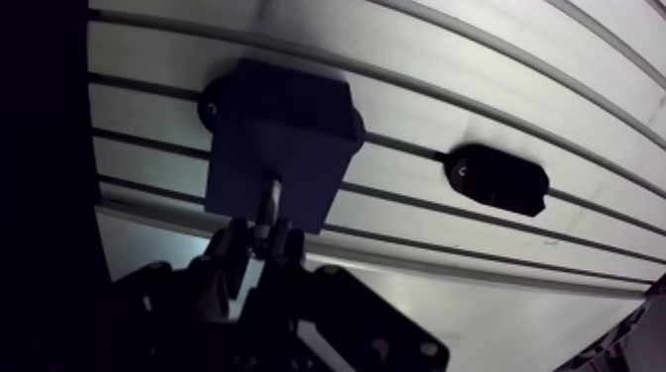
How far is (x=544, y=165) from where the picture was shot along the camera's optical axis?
0.963 ft

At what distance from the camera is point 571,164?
0.29 meters

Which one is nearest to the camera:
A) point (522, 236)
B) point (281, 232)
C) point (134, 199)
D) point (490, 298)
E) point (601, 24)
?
point (281, 232)

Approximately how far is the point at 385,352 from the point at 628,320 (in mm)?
696

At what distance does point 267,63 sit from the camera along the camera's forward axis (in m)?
0.23

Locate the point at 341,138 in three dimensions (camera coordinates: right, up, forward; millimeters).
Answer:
(6, 30, 195)

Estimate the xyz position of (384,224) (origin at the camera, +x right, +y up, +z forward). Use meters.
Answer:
(0.049, -0.025, 0.338)

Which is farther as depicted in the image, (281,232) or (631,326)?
(631,326)

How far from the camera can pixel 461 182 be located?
28.9cm

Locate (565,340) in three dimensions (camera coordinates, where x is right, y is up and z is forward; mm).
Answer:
(408, -250, 528)

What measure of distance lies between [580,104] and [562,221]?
0.14 meters

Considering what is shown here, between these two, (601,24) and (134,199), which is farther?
(134,199)

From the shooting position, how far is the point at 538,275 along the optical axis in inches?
16.07

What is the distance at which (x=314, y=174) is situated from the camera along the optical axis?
210 mm

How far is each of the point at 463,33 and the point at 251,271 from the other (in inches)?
11.06

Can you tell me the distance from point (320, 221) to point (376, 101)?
92 millimetres

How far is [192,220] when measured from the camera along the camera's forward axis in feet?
1.08

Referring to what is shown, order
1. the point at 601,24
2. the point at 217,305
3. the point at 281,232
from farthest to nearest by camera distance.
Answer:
the point at 601,24
the point at 281,232
the point at 217,305

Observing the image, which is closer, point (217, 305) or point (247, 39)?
point (217, 305)

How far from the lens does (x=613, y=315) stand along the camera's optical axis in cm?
48.5

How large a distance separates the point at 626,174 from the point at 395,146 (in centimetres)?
26.1

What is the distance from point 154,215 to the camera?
32.0 centimetres

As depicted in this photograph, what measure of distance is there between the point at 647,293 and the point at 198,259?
0.71 m
